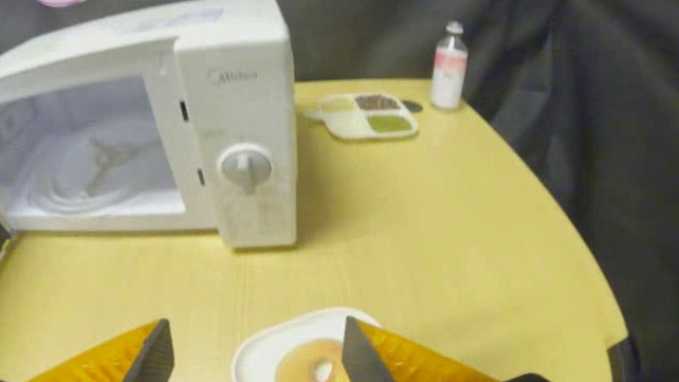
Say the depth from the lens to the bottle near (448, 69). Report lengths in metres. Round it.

0.57 m

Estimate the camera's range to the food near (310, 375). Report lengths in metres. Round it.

0.24 m

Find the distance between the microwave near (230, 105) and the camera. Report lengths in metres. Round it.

0.23 m

